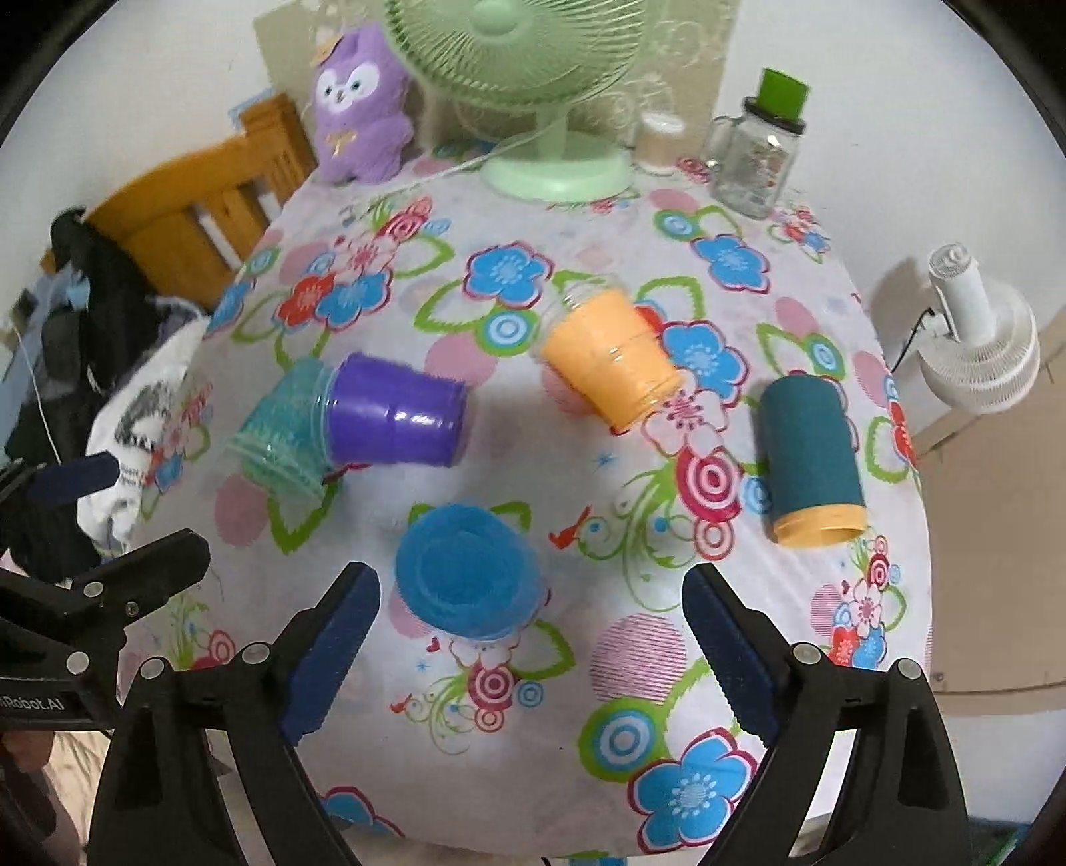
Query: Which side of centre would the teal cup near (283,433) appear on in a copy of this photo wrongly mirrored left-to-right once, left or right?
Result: right
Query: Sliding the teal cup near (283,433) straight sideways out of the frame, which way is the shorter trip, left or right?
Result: left
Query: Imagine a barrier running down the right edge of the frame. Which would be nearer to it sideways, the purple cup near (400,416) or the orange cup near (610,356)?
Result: the orange cup
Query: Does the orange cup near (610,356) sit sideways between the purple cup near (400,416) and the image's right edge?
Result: yes
